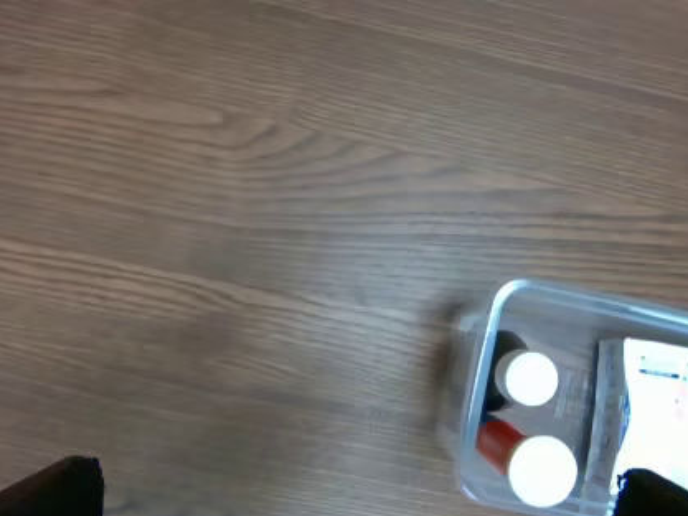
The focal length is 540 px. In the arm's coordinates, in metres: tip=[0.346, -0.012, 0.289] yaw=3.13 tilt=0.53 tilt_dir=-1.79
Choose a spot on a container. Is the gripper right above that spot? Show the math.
Container: at (561, 318)
Where the gripper would land: (305, 370)
Gap right in the image ≈ 0.195 m
Gap up in the image ≈ 0.039 m
Image right, in the arm's axes = (cos(yaw), sin(yaw)) = (cos(3.13), sin(3.13)) = (-1.000, 0.012)
Image up, in the arm's axes = (-sin(yaw), cos(yaw)) = (-0.012, -1.000)
Move = gap right × image right + gap up × image up = 0.195 × (-1.000, 0.012) + 0.039 × (-0.012, -1.000) = (-0.195, -0.037) m
Goal = tip + move = (0.346, -0.012) + (-0.195, -0.037) = (0.151, -0.049) m
Length of the move = √((-0.195)² + (-0.037)²) = 0.198 m
Lined up (within 0.02 m)? 0.198 ≥ 0.02, so no
